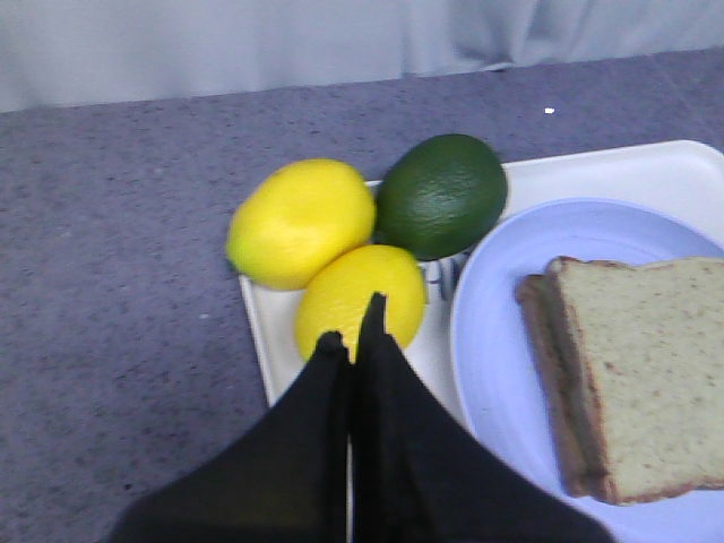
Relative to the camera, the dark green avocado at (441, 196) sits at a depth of 30.0 cm.
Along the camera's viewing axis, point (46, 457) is 25.5 cm out.
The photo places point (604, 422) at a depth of 25.6 cm.
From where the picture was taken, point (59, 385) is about 27.2 cm away.
